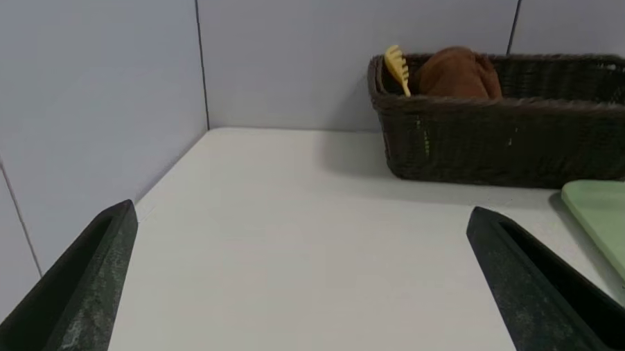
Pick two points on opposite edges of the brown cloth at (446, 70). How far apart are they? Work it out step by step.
Real size ≈ 8.6 cm
Edge pixels: (418, 69), (496, 74)
Apparent size = √((496 − 418)² + (74 − 69)²) = 78 px
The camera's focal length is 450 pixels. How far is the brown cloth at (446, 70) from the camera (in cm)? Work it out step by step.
Distance = focal length × real size ÷ apparent size = 450 × 8.6 ÷ 78 = 49.6 cm
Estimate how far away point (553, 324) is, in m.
0.09
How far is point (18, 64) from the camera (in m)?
0.30
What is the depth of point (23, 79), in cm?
30.6
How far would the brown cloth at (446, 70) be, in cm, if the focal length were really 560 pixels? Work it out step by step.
Distance = focal length × real size ÷ apparent size = 560 × 8.6 ÷ 78 = 61.7 cm
